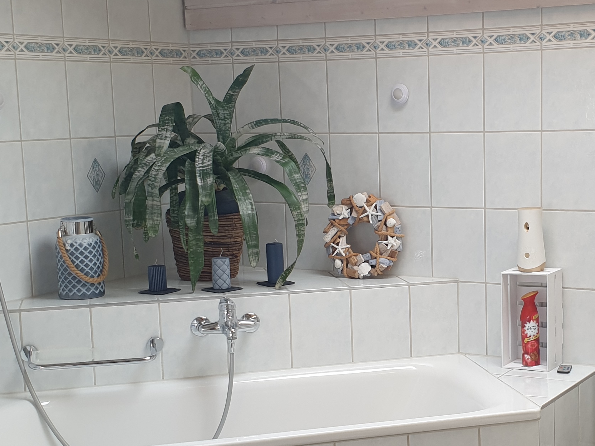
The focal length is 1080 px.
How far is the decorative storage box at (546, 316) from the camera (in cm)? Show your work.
Opposite edges: (533, 271), (533, 370)
True size ≈ 31.4 cm
Size in the image = 370 - 271 = 99 px
Depth = focal length × true size / size in the image = 1080 × 31.4 / 99 = 342.5 cm
